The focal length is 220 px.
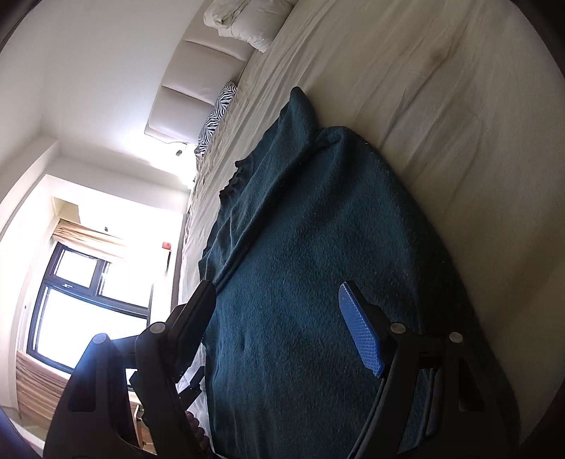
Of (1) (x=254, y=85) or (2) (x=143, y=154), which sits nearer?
(1) (x=254, y=85)

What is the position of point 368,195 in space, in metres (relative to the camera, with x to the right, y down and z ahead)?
(0.071, -0.028, 0.162)

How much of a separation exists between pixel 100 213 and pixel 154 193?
0.77m

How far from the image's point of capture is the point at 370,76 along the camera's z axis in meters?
0.19

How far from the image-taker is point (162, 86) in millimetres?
1393

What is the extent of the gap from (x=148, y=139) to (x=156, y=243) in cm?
131.0

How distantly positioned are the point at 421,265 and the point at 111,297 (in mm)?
2949

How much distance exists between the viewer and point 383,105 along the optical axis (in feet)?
0.55

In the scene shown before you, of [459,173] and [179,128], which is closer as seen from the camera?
[459,173]

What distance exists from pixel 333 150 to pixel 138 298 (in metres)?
2.85

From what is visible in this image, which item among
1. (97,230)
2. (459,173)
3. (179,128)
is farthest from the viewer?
(97,230)

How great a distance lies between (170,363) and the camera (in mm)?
63

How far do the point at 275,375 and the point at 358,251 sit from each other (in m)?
0.16

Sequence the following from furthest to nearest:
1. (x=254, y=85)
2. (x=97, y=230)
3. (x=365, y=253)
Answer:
(x=97, y=230) → (x=254, y=85) → (x=365, y=253)

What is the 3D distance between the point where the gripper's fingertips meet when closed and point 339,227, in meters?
0.09

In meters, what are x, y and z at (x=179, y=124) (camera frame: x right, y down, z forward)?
(-0.865, -0.934, 1.651)

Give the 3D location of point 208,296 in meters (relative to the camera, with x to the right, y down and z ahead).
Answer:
(-0.035, 0.033, 0.104)

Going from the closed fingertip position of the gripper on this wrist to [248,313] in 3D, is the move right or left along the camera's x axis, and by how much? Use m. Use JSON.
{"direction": "left", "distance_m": 0.043}

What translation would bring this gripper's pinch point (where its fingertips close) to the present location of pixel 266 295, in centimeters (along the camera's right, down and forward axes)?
(-1.4, 4.3, 13.3)

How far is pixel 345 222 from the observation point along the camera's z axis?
179 millimetres

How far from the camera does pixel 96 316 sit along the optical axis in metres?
1.78

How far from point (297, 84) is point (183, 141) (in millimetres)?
1793

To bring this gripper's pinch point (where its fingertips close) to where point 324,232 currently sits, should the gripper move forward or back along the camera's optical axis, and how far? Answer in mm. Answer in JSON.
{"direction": "forward", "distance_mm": 72}

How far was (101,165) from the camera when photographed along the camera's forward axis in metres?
1.89

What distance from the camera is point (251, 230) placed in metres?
0.32

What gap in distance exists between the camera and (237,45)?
1221 millimetres
